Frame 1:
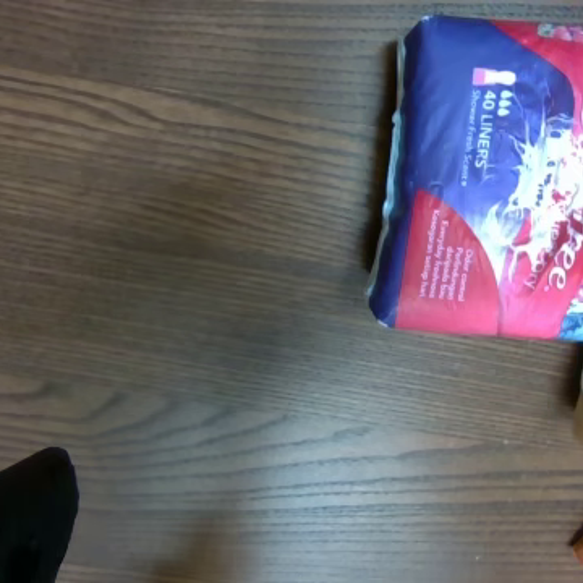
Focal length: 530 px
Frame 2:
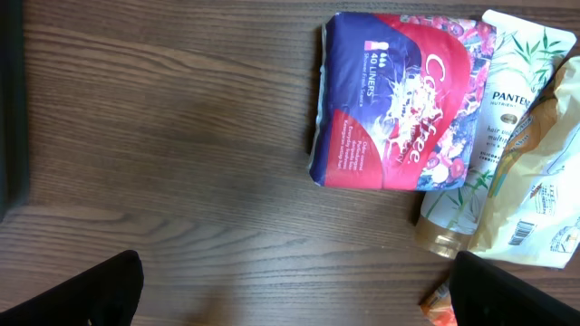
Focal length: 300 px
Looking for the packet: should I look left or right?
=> right
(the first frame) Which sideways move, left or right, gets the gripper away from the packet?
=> left
